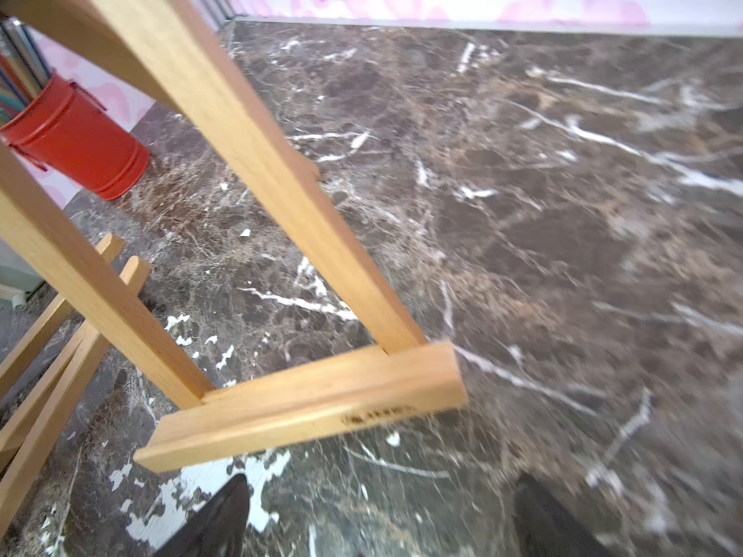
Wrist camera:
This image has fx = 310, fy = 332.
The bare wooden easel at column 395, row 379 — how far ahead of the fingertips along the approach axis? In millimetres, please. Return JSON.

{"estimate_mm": 54}

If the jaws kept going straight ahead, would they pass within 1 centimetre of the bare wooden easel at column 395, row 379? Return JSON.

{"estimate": false}

